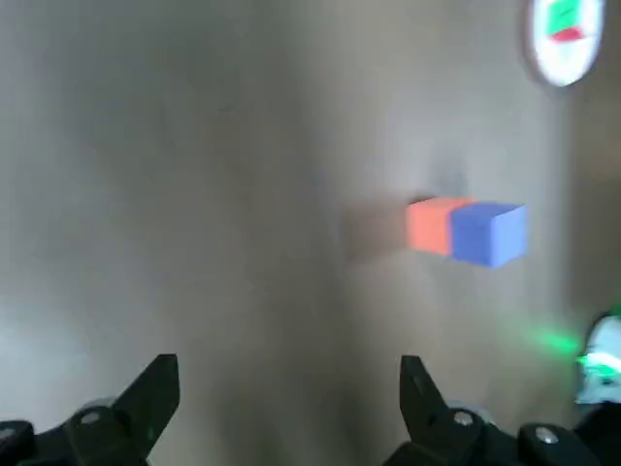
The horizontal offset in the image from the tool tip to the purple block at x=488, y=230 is 195 mm right.
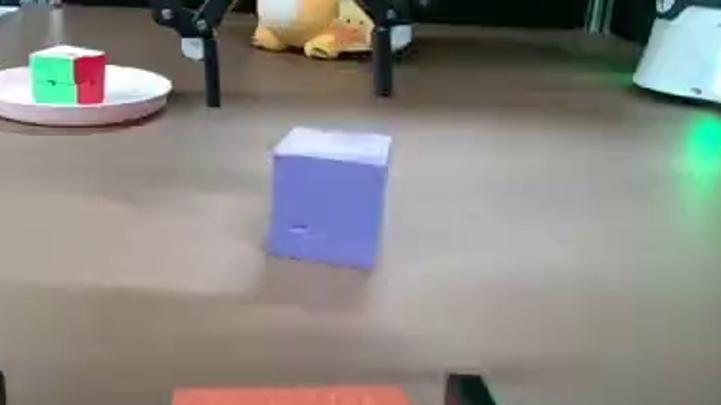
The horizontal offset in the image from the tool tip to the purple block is 37 mm right.
